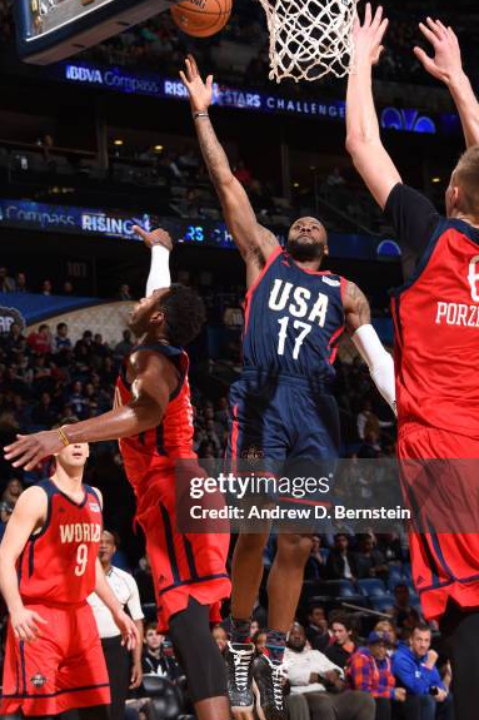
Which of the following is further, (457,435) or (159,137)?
(159,137)

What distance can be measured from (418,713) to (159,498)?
6719 mm

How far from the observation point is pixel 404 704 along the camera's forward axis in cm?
1097

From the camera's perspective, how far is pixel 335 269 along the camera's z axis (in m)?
24.5

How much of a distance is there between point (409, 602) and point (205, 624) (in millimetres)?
8768

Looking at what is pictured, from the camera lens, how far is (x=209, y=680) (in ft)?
15.4

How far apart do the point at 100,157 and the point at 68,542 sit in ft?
64.6

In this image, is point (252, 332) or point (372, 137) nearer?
point (372, 137)

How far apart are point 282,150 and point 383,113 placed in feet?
10.1

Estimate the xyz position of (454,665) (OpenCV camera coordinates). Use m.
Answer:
(0.63, 0.89, 3.41)

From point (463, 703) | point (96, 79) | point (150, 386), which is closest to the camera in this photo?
point (463, 703)

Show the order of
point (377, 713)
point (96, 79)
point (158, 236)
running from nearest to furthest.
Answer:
1. point (158, 236)
2. point (377, 713)
3. point (96, 79)

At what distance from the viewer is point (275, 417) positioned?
5.41 meters

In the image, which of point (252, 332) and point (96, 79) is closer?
point (252, 332)

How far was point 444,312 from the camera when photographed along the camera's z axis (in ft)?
12.3

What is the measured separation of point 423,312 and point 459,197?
38 cm

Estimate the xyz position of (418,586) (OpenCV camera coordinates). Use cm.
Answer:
(55, 69, 358)

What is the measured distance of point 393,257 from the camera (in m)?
24.0

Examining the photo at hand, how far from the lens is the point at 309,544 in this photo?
5.39 m

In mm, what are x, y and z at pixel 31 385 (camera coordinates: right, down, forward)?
(-2897, 349, 16344)

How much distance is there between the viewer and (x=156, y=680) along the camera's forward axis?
9.75 meters

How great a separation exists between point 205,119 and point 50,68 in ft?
55.6

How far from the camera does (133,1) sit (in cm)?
537
